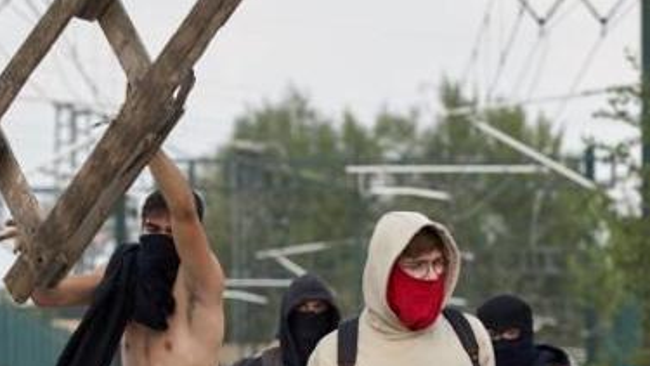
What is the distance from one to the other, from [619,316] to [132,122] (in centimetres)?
5360

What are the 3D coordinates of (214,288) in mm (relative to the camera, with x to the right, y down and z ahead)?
(-345, 329, 12697)

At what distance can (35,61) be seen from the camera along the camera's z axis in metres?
10.4

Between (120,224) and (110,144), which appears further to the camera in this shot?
(120,224)

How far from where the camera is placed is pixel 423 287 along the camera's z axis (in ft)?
39.5

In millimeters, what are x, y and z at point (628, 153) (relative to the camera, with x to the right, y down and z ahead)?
(3217, -312, 43328)

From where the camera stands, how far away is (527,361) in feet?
44.5

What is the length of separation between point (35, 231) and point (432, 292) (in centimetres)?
202

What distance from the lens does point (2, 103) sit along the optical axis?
10431mm

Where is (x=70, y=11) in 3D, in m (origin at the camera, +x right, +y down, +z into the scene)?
(-0.64, -0.43, 10.28)

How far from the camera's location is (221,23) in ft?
32.3

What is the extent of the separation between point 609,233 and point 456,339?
30.8 m

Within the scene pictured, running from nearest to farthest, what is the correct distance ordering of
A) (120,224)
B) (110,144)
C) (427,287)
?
(110,144)
(427,287)
(120,224)

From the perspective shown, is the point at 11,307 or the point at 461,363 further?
the point at 11,307

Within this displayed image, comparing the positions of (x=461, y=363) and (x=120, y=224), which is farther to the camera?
(x=120, y=224)

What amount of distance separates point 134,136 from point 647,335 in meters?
32.7

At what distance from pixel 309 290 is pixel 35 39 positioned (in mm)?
3244

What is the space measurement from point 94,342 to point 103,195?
2.70 m

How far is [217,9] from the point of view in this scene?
32.2 ft

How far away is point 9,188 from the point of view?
1066 centimetres

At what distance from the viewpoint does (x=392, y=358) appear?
39.8ft

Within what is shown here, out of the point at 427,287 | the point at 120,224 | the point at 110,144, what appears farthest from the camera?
the point at 120,224

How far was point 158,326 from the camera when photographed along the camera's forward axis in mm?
12780
